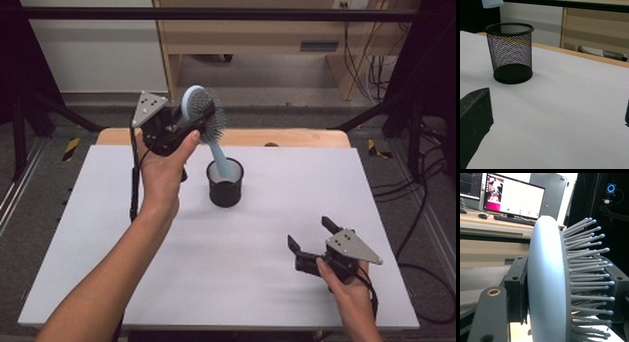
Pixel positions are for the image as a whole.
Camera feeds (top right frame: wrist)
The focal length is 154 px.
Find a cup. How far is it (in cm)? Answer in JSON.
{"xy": [510, 53], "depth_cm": 26.7}
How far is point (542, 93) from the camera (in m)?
0.275
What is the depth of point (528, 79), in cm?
31.5
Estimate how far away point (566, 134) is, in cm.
20.0
